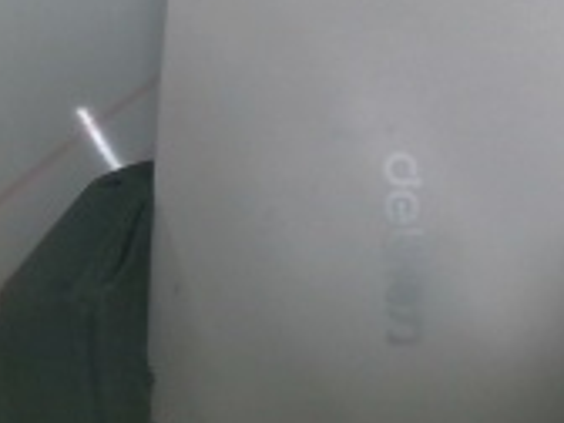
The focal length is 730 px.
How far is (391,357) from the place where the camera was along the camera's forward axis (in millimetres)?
81

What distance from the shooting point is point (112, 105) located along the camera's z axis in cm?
11.9

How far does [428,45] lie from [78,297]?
49 mm

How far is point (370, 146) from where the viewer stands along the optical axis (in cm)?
8.4

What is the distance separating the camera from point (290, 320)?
0.08 meters

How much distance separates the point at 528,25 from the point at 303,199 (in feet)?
0.12

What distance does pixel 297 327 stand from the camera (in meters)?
0.08

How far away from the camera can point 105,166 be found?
118 mm

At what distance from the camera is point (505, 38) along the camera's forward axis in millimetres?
86

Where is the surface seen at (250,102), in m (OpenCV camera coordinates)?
(-0.004, -0.013, 0.087)

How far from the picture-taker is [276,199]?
0.276ft

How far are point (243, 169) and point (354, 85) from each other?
0.054 ft

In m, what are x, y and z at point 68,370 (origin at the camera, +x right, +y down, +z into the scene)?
(-0.020, 0.015, 0.070)

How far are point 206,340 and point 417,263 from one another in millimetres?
25

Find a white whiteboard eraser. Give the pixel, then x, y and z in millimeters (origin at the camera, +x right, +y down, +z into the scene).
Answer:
(401, 219), at (14, 1, 82)
